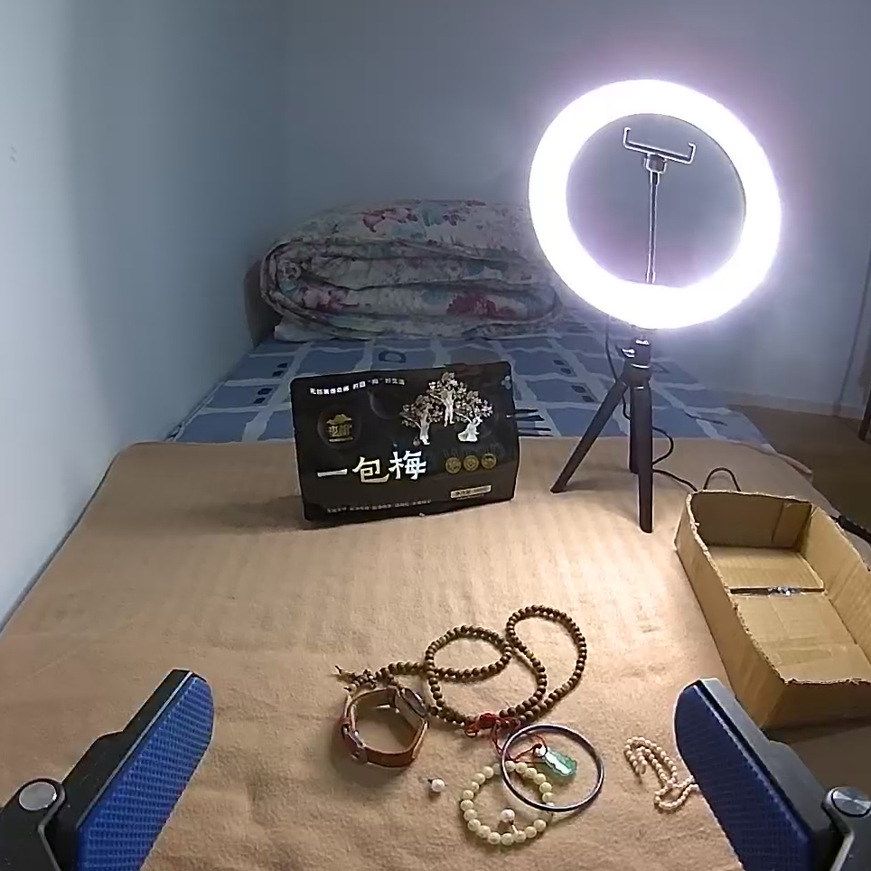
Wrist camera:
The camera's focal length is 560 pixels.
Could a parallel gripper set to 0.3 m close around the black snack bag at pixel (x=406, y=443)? yep
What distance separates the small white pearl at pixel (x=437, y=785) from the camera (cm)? approx. 32.8 cm
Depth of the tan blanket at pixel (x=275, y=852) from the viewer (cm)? approx. 28.5 cm
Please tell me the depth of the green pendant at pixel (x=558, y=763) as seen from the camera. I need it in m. approx. 0.343 m
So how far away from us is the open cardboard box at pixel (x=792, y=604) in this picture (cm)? approx. 46.4 cm
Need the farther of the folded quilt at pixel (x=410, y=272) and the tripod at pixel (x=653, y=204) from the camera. the folded quilt
